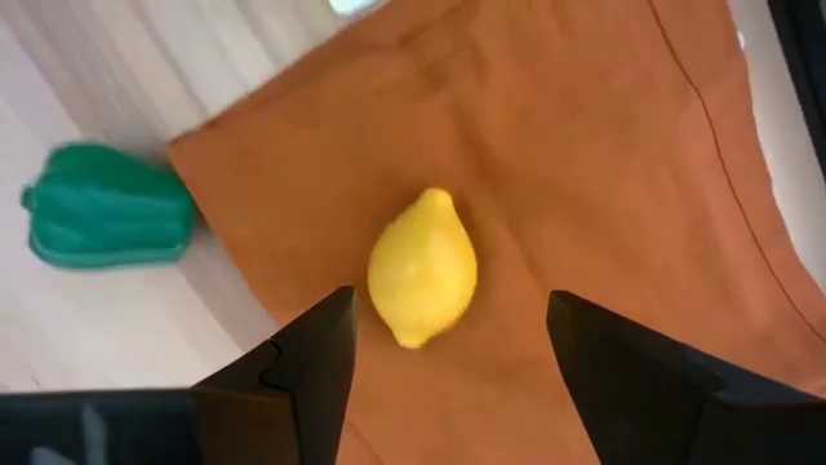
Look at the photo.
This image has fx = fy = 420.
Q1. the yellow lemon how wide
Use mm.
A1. 48 millimetres

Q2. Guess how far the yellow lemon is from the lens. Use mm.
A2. 161 millimetres

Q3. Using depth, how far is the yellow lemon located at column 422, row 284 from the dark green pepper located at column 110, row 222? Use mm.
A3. 118 millimetres

